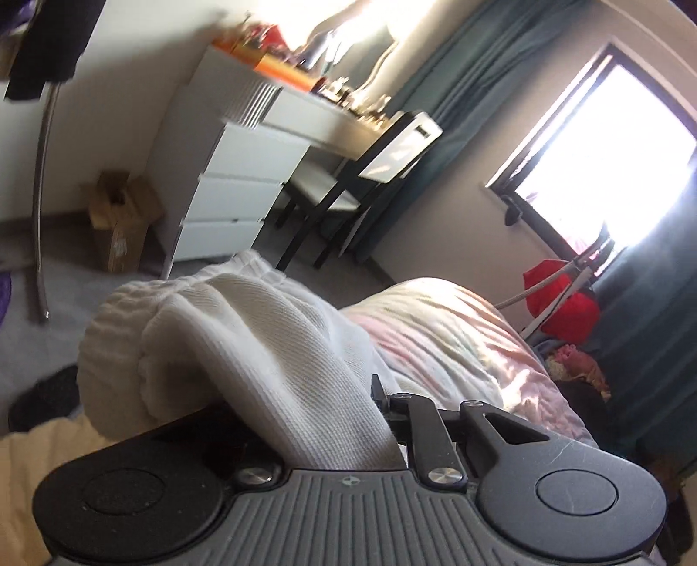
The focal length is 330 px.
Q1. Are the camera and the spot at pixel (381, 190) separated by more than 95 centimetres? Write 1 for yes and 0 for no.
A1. 1

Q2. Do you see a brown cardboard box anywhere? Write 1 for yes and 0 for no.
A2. 1

